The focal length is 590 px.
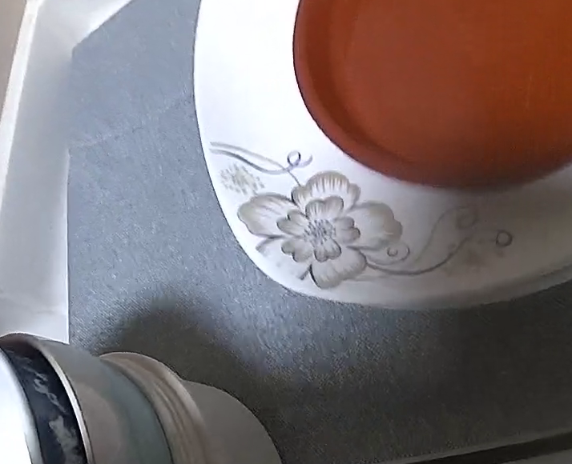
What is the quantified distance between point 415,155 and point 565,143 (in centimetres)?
5.2

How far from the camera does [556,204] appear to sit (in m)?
0.157

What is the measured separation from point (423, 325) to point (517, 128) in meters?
0.070

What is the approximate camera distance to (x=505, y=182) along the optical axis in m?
0.173

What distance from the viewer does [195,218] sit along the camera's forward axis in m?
0.270

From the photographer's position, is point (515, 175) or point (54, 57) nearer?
point (515, 175)

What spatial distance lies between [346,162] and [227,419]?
0.098m

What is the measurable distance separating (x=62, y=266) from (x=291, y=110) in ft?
0.618

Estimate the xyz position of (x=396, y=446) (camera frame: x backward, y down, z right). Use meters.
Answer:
(-0.179, 0.066, 0.037)

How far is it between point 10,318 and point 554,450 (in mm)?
320

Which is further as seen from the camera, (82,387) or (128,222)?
(128,222)

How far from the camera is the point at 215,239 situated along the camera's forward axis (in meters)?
0.258

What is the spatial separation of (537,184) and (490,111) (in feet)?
0.105

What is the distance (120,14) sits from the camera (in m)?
0.369

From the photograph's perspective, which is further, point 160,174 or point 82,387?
point 160,174

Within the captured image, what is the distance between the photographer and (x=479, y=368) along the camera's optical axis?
0.171m

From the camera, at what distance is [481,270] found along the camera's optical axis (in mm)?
155

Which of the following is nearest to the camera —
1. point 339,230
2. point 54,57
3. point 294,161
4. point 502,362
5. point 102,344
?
point 502,362

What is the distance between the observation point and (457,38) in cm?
20.2

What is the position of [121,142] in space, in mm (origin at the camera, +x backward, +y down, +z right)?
(-325, -52, -90)

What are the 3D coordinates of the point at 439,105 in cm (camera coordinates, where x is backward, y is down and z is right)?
(-19.8, -4.5, 5.4)

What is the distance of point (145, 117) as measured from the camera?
0.318 metres

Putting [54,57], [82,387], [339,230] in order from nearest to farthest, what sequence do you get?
[82,387]
[339,230]
[54,57]
